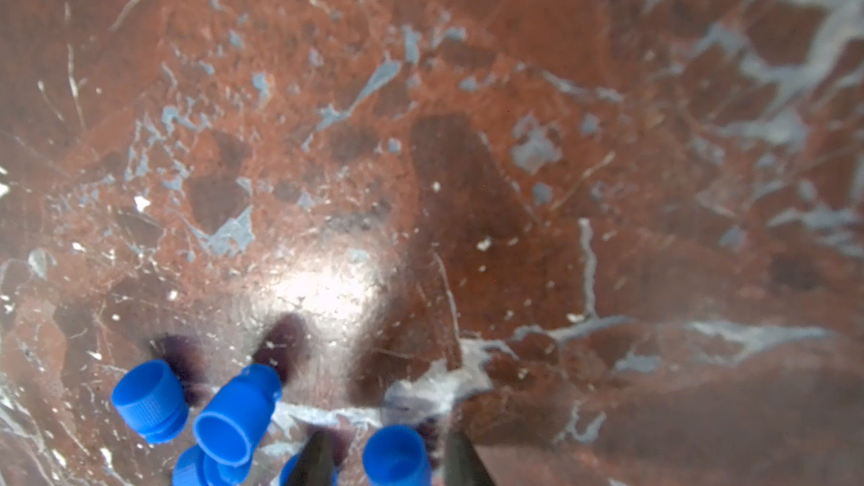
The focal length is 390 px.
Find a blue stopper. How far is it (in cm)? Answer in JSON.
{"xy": [396, 457], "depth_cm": 9.5}
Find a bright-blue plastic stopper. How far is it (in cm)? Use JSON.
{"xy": [149, 399], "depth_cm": 10.7}
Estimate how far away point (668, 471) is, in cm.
8.8
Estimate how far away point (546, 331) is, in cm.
8.3
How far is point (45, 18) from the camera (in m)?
0.087
